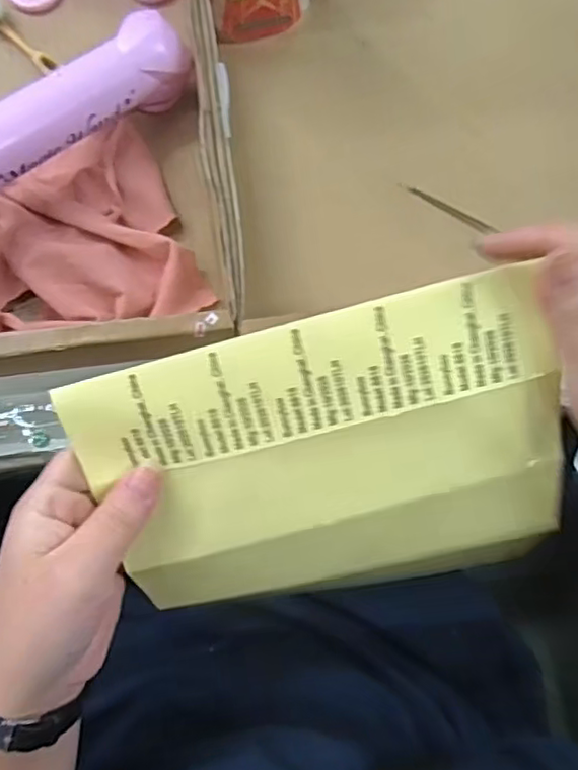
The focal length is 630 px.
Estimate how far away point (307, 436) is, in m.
0.28
